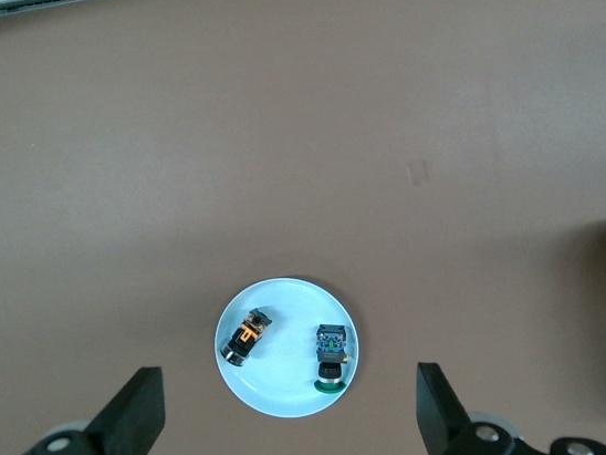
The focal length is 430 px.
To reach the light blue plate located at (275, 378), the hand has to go left.
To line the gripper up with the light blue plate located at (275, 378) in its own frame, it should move 1.9 inches left and 7.6 inches down.
